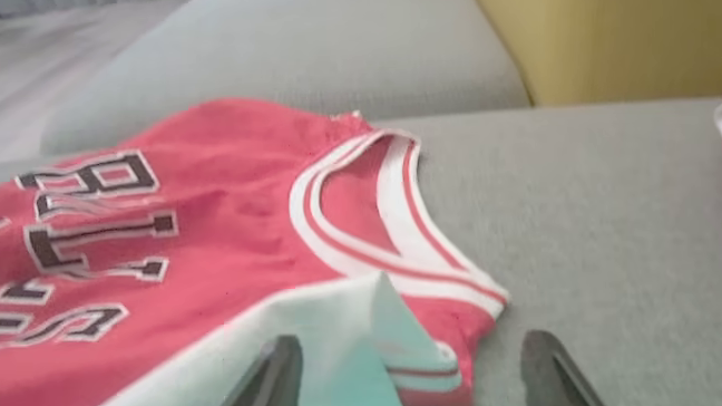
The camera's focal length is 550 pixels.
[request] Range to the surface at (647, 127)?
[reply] about 13.3 inches
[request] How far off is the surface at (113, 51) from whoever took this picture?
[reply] about 102.7 inches
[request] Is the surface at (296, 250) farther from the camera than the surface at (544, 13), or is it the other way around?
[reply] the surface at (544, 13)
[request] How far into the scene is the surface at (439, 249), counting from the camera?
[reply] about 9.2 inches
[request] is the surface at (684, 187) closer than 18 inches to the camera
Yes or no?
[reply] yes
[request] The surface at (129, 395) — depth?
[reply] about 5.3 inches
